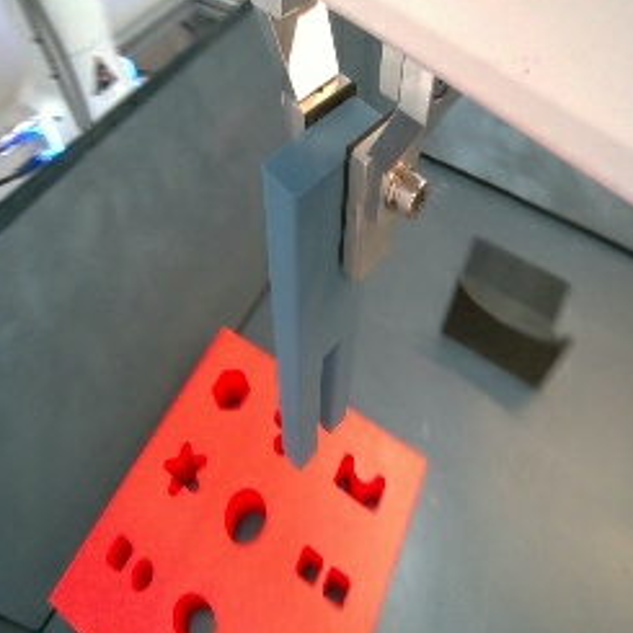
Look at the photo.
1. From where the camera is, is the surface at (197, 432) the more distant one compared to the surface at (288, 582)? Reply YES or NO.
YES.
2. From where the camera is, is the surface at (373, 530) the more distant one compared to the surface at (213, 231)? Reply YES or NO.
NO.
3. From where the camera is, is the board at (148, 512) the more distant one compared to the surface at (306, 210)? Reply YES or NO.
YES.
